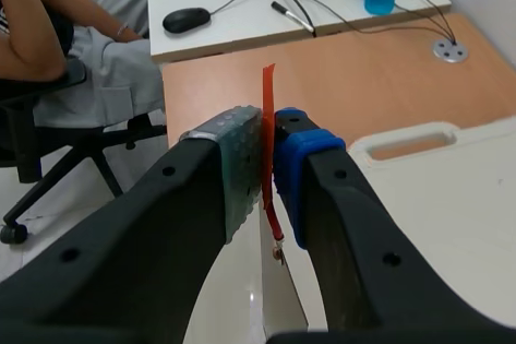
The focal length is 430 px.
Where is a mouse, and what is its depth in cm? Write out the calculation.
Position in the image: (179, 22)
Endpoints: (164, 28), (206, 11)
Apparent span = sqrt((206 - 164)^2 + (28 - 11)^2) = 45 px
True span ≈ 9.9 cm
Depth = focal length * true span / apparent span = 430 * 9.9 / 45 = 94.6 cm
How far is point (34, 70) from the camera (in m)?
0.872
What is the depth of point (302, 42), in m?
0.915
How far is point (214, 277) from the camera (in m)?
0.374
